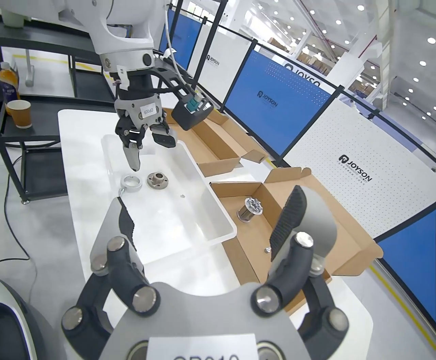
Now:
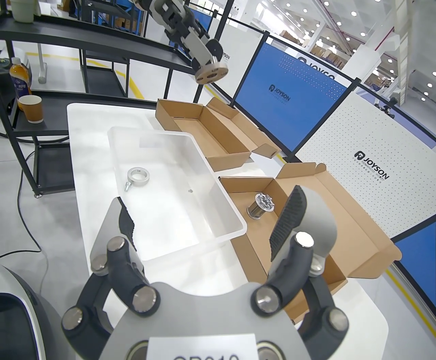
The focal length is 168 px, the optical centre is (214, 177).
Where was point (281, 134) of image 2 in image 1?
[270, 139]
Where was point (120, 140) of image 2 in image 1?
[113, 147]
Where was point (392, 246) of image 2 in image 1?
[375, 245]
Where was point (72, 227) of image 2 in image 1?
[61, 234]
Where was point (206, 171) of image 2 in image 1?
[198, 177]
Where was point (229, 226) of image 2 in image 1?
[220, 230]
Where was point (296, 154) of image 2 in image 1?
[284, 158]
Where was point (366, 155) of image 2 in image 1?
[350, 159]
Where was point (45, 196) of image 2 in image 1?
[33, 202]
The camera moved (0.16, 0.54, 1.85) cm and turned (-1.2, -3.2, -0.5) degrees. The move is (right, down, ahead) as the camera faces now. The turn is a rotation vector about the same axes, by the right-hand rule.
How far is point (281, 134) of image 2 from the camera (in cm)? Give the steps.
In image 1: (270, 139)
Lens distortion: small
Corrected for the turn = (270, 139) rotated by (1.2, 3.2, 0.5) degrees = (281, 135)
Shift in y = 135 - 134 = 1 px, too small to triangulate
Estimated depth ~ 222.7 cm
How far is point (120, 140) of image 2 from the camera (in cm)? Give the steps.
In image 1: (113, 147)
Lens distortion: small
Corrected for the turn = (113, 147) rotated by (1.2, 3.2, 0.5) degrees = (125, 144)
Shift in x = 125 - 120 = 5 px, too small to triangulate
Estimated depth ~ 37.6 cm
